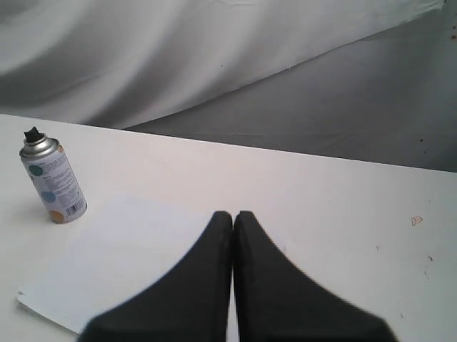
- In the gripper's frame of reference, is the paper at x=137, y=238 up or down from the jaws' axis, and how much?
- 229 millimeters down.
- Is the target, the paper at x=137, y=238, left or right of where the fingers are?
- Left.
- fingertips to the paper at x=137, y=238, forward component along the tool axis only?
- 359 millimeters.
